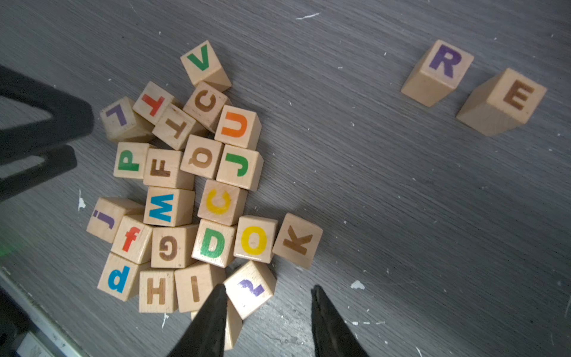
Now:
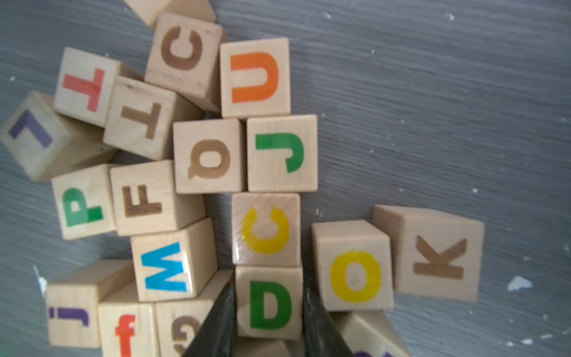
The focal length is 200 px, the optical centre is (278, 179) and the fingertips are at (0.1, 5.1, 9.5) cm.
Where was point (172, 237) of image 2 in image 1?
[171, 191]
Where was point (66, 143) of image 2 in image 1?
[133, 127]
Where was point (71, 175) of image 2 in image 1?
[129, 143]
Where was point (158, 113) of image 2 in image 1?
[184, 127]
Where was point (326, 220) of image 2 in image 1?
[259, 214]
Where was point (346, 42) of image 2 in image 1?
[296, 120]
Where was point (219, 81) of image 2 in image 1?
[218, 121]
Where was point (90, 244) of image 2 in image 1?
[119, 188]
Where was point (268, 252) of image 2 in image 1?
[216, 214]
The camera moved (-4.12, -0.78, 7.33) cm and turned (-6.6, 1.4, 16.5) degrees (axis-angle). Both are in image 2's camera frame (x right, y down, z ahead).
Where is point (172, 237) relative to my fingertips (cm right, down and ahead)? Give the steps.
Match in image 1: (171, 191)
Lens distortion: small
With the camera's turn undone = (171, 191) rotated by (6.6, -1.4, -16.5) degrees = (170, 199)
Parallax in y = 199 - 237 = -38 px
Pixels from centre = 199 - 179 = 20 px
Depth = (focal length * move down - pixels from centre * move ahead) / parallax = (200 * (-0.78) - 20 * 7.33) / (-38) = (-156 - 146.6) / (-38) = -302.6 / (-38) = 8.0 cm
Right of the camera ~ -4.2 cm
Down from the camera ~ 2.1 cm
From the fingertips = (right, down, depth) - fingertips = (-4.2, 2.1, 8.0) - (0.1, 5.1, 9.5) = (-4.3, -3.0, -1.5) cm
Would closing now pinch that exact spot? no
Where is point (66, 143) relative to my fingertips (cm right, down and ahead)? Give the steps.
Match in image 1: (133, 127)
Lens distortion: small
With the camera's turn undone = (133, 127) rotated by (6.6, -1.4, -16.5) degrees = (109, 147)
Parallax in x = 109 - 66 = 43 px
Pixels from centre = 109 - 278 = -169 px
Depth = (focal length * move right - pixels from centre * move ahead) / parallax = (200 * (-4.12) - (-169) * 7.33) / 43 = (-824 - (-1238.77)) / 43 = 414.77 / 43 = 9.6 cm
Right of the camera = (x - centre x) * depth / focal length = (66 - 278) * 9.6 / 200 = -10.2 cm
Down from the camera = (y - centre y) * depth / focal length = (143 - 179) * 9.6 / 200 = -1.7 cm
From the fingertips = (right, down, depth) - fingertips = (-10.2, -1.7, 9.6) - (0.1, 5.1, 9.5) = (-10.3, -6.8, 0.1) cm
Would closing now pinch that exact spot? no
